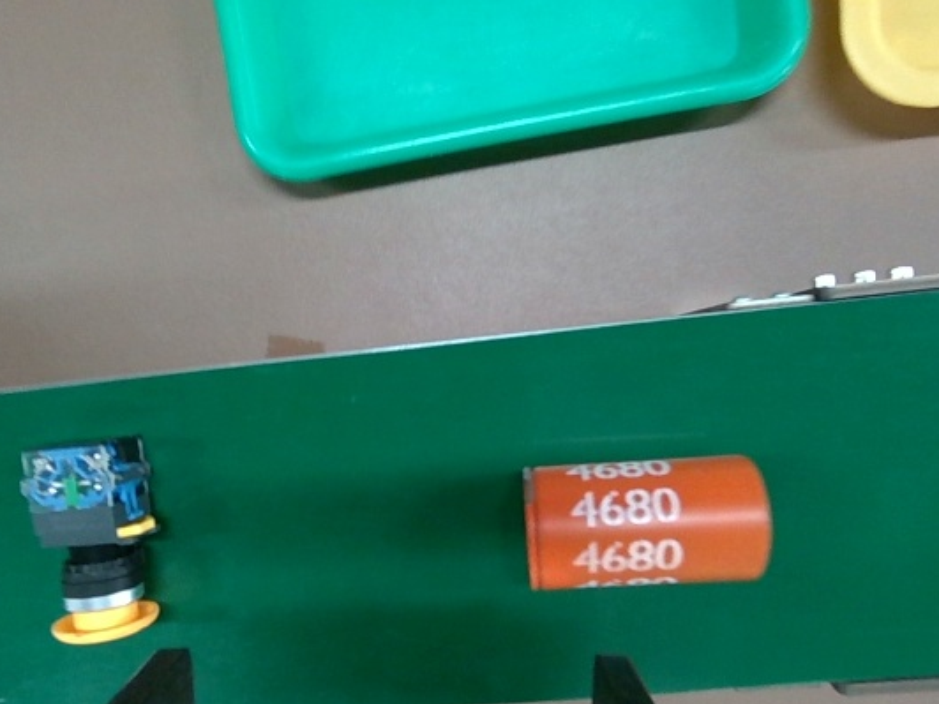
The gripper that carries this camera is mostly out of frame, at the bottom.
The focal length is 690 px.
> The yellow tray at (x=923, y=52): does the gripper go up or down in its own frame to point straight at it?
up
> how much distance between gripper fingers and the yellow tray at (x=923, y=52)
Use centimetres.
around 34.7 cm
